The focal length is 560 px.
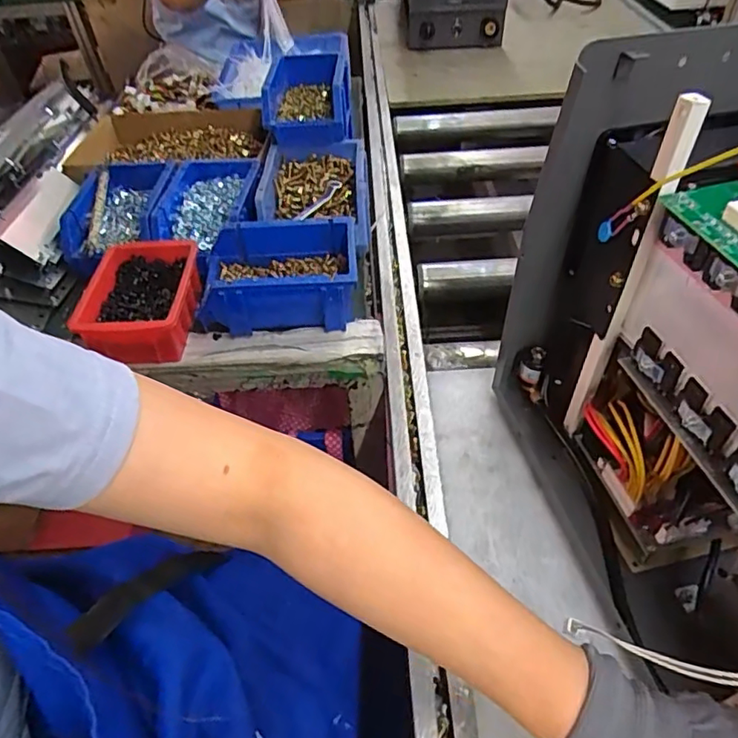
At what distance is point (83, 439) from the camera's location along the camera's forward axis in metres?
0.25

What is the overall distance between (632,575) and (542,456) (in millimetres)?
113

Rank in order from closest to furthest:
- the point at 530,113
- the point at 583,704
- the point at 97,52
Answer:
the point at 583,704, the point at 530,113, the point at 97,52

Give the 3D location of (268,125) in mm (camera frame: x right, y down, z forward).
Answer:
(-127, -306, 707)

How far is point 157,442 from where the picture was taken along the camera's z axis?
279 mm

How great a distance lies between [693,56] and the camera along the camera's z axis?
1.155 ft

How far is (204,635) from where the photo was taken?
44.0 centimetres

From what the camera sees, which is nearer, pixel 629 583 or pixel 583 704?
pixel 583 704

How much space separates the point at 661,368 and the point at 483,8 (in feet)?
3.47

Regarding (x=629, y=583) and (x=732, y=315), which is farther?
(x=629, y=583)

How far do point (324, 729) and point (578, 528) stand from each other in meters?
0.27

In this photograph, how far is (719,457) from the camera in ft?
1.05

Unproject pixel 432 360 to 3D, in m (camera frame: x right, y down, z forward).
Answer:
(0.068, -0.009, 0.600)

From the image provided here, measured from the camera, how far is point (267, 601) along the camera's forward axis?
51.6 cm

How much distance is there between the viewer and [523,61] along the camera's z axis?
120.1 centimetres

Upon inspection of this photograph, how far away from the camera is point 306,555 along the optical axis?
31.0 centimetres

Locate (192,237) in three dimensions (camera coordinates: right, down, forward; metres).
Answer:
(-0.202, -0.151, 0.642)

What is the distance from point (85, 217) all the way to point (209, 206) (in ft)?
0.49

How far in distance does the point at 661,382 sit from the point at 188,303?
0.45m

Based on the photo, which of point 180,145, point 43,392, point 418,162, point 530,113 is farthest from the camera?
point 530,113

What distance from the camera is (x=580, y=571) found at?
16.65 inches

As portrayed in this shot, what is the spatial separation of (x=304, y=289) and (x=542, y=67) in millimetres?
939

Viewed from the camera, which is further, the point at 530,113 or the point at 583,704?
the point at 530,113
